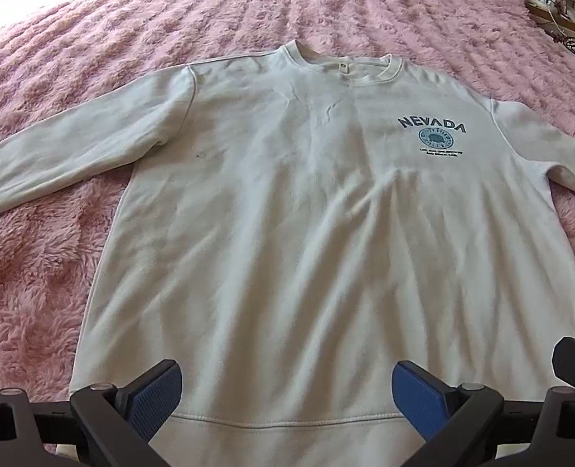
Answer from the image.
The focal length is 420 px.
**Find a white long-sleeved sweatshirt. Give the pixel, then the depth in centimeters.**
328,229, 38 cm

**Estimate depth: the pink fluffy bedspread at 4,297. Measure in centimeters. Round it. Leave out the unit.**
32

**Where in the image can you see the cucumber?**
not in this picture

